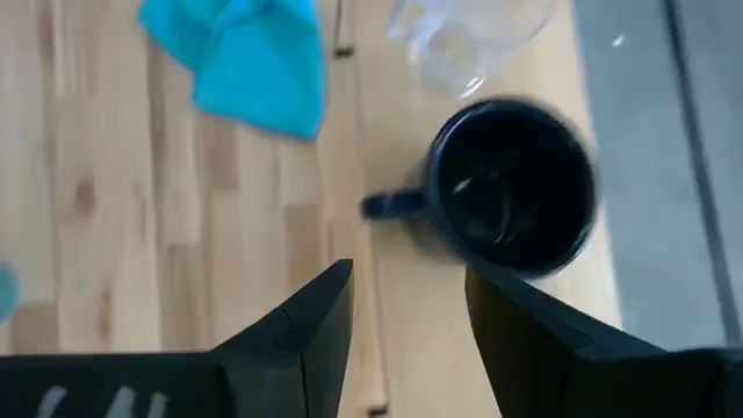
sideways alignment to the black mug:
8 centimeters right
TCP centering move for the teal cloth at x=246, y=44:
15 centimeters left, then 8 centimeters up
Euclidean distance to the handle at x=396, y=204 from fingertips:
11 centimeters
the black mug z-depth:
27 centimeters
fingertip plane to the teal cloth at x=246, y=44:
34 centimeters
